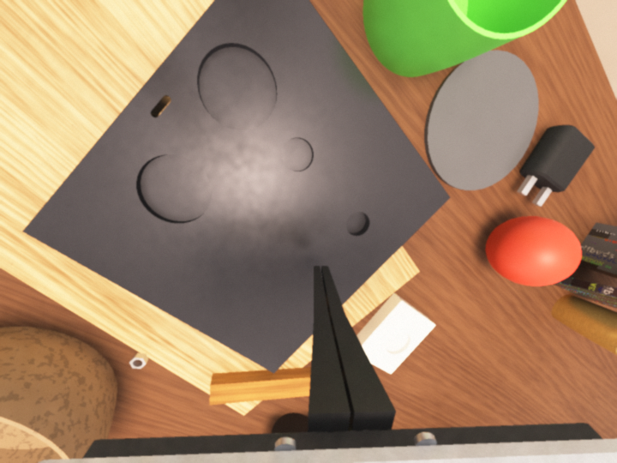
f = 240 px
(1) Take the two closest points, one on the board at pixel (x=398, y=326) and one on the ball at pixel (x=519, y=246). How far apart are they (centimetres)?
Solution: 7.0
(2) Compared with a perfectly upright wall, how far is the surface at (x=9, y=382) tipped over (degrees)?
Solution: 5
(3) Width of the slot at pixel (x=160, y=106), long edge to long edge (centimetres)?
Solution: 0.4
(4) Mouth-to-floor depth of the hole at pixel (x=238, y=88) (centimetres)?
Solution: 0.5
